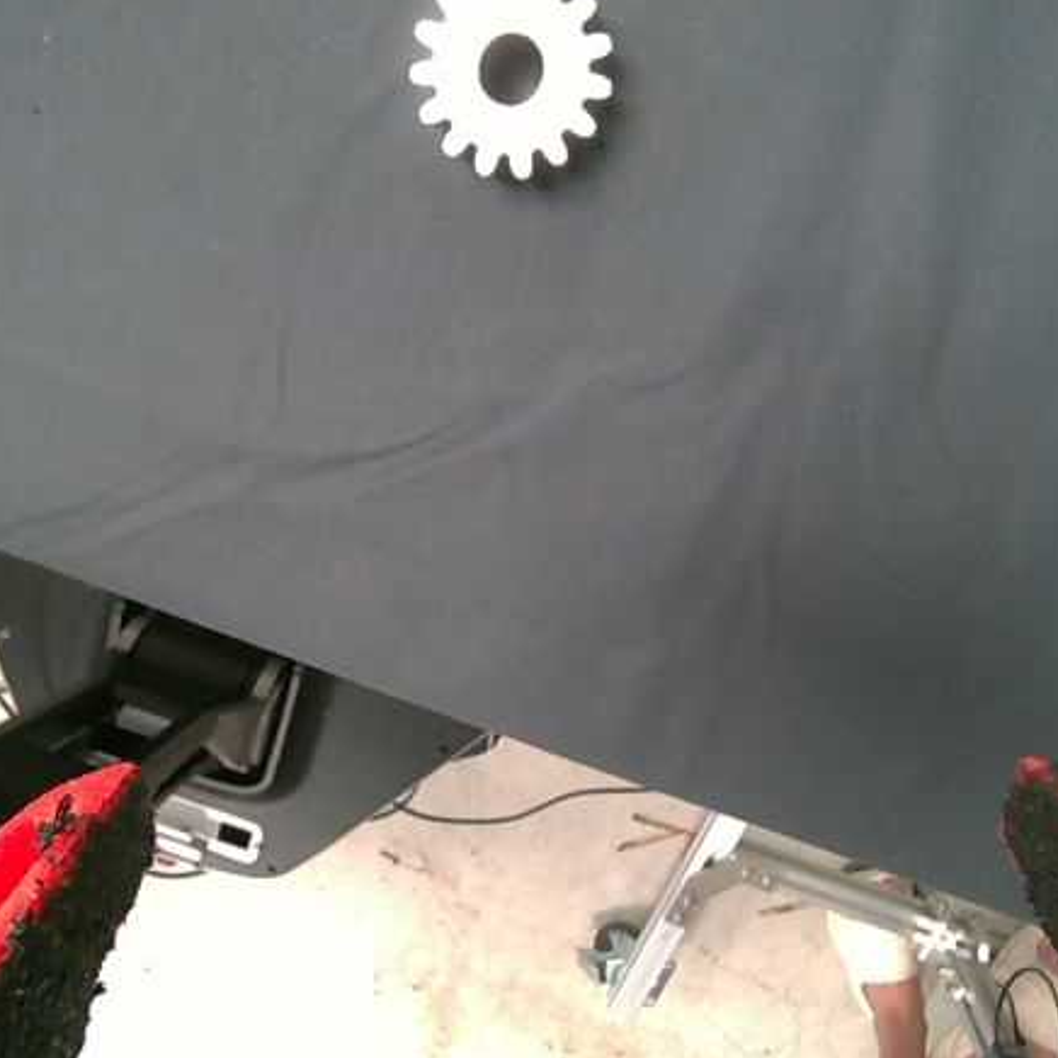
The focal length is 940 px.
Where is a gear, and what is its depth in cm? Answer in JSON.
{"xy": [520, 13], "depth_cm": 22.4}
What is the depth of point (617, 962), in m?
1.31
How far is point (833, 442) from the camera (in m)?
0.28
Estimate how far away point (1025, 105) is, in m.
0.24
